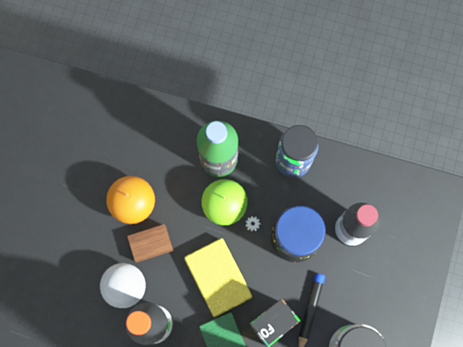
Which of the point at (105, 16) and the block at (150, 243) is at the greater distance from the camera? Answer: point at (105, 16)
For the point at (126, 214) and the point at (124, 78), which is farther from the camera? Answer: point at (124, 78)
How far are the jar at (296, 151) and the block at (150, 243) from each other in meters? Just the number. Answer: 0.29
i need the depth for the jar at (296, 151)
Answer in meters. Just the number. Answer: 1.13
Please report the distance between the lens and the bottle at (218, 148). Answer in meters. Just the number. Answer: 1.12
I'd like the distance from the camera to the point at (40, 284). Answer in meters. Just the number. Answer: 1.22
